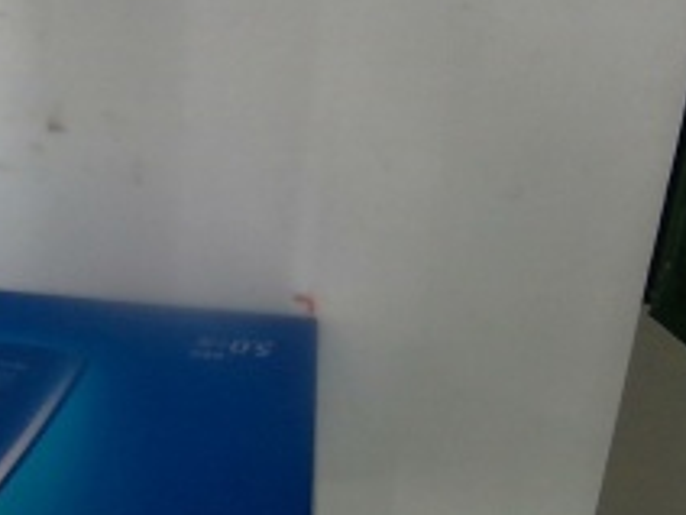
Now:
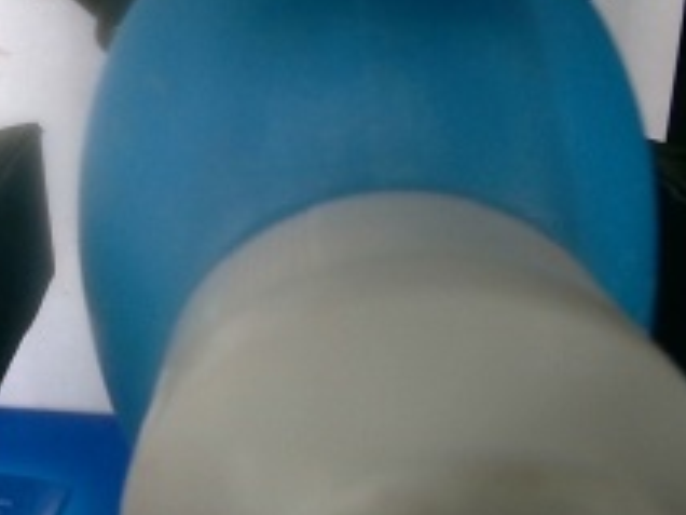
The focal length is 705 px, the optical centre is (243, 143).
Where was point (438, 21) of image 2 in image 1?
moved
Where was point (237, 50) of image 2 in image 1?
moved
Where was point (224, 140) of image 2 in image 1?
moved
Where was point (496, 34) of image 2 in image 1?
moved
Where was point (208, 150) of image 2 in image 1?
moved
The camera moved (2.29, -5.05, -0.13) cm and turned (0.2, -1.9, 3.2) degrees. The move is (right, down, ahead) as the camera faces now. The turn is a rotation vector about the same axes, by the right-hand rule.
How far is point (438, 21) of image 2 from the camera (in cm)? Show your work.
Same point in image 1: it moved, so can't triangulate
Estimated depth ≈ 8.4 cm
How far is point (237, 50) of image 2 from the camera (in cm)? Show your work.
Same point in image 1: it moved, so can't triangulate
Estimated depth ≈ 8.7 cm
